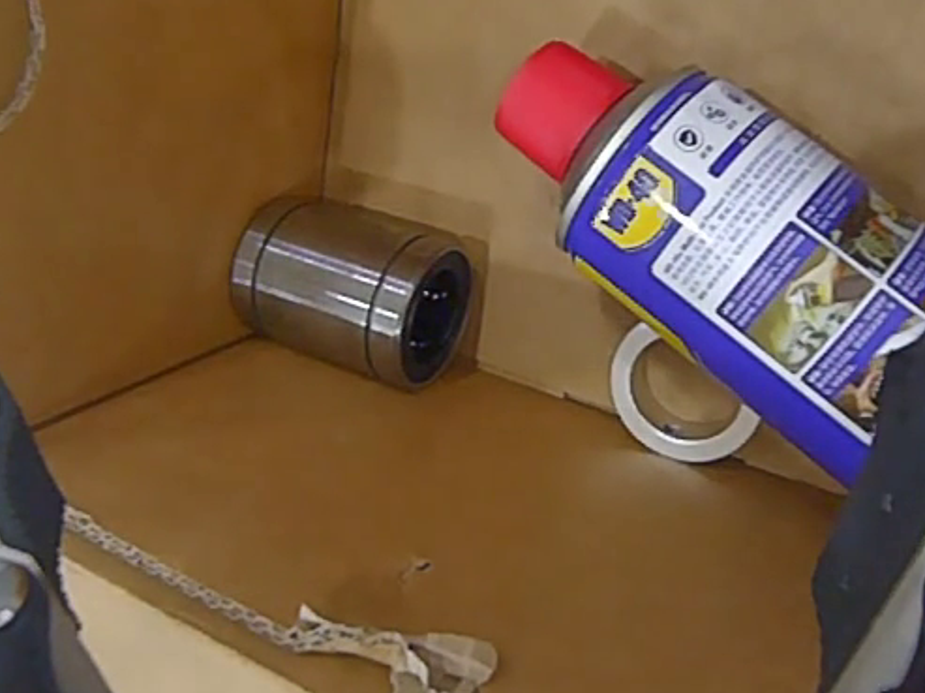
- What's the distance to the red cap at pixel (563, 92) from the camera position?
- 241 mm.
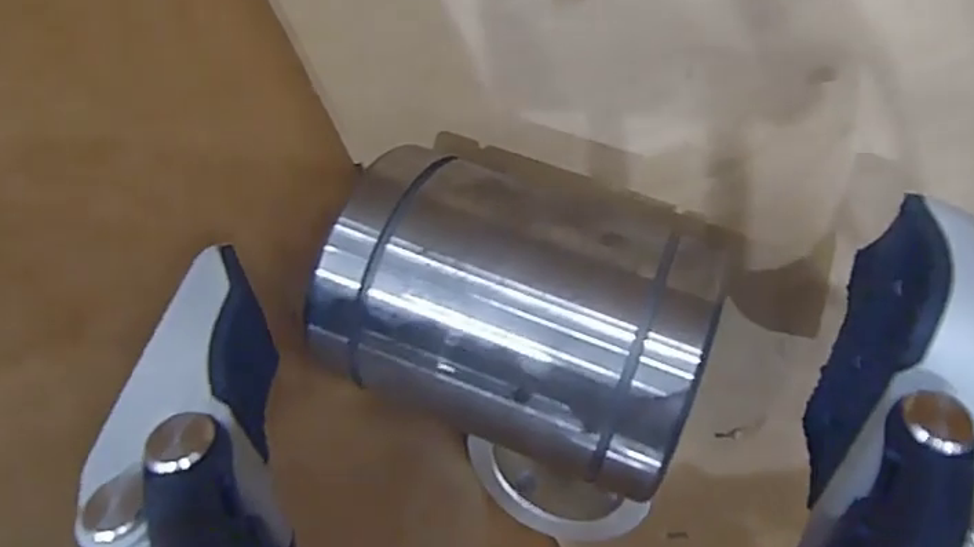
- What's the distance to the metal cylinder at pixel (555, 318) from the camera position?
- 107 mm.
